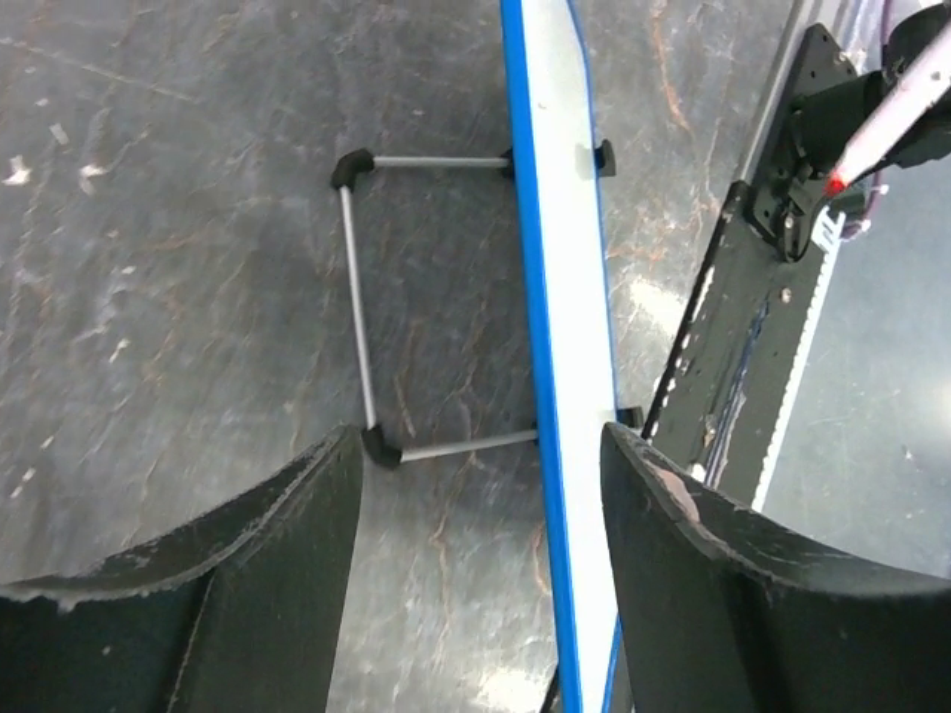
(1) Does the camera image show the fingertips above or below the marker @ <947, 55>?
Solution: Below.
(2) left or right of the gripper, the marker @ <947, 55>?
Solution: Right.
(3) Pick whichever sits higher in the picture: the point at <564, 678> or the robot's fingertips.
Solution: The robot's fingertips.
